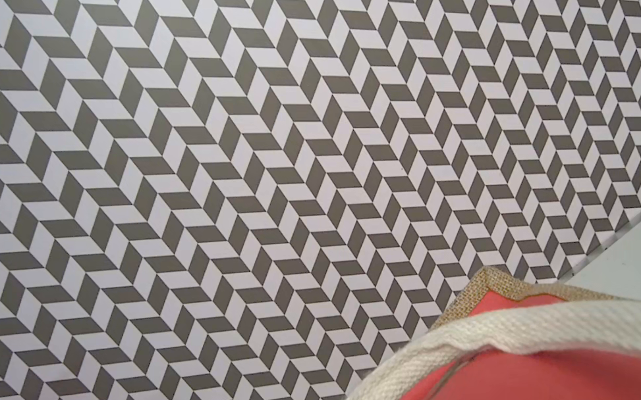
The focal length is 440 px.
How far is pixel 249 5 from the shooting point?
1.446 ft

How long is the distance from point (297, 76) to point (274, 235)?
0.514 ft

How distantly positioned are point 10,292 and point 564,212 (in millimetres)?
606

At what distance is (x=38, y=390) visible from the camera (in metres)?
0.467

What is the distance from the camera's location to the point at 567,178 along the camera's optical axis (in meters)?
0.518

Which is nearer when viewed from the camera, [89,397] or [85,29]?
[85,29]

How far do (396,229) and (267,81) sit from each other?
8.04 inches

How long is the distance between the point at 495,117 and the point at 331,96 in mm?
192

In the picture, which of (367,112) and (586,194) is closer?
(367,112)

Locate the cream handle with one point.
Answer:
[390,372]

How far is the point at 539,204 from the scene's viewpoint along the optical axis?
51.7cm

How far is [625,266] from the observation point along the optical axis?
1.532ft

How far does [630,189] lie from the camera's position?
0.533 m

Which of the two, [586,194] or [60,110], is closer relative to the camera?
[60,110]

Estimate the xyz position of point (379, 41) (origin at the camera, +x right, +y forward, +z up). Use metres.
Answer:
(0.066, 0.463, 0.154)

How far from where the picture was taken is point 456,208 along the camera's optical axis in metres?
0.503

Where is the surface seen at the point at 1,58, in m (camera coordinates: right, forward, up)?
(-0.271, 0.422, 0.113)

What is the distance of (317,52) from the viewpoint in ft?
1.496
